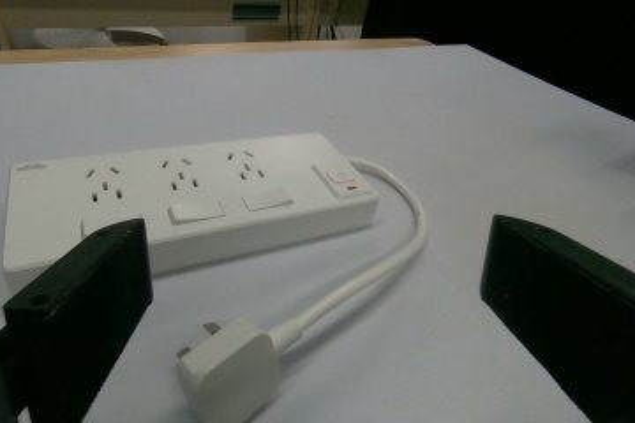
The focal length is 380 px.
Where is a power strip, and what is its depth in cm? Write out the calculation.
Position in the image: (231, 198)
Endpoints: (6, 228), (369, 186)
Apparent span = √((369 - 6)² + (228 - 186)²) = 365 px
Real span ≈ 20.8 cm
Depth = focal length · real span / apparent span = 380 · 20.8 / 365 = 21.7 cm
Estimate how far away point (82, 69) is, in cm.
38.2
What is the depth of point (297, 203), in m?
0.23
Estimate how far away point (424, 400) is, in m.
0.18
